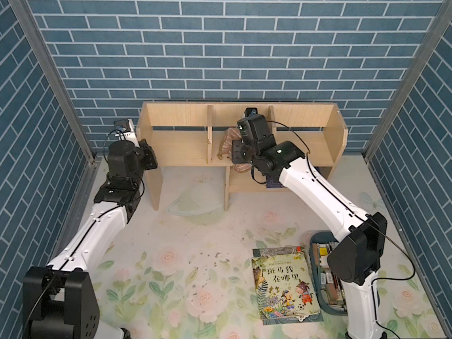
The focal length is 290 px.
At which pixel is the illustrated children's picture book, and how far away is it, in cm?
(287, 295), 85.1 cm
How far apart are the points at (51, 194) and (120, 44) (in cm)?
54.4
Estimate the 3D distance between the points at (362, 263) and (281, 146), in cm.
28.1
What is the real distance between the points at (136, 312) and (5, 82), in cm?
72.3
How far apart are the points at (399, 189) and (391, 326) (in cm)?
49.1
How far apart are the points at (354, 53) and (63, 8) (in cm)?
89.2
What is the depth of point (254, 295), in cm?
86.1
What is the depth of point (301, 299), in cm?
84.4
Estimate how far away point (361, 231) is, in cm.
58.0
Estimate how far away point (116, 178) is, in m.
0.637
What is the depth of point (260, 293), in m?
0.858
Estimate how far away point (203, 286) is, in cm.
87.7
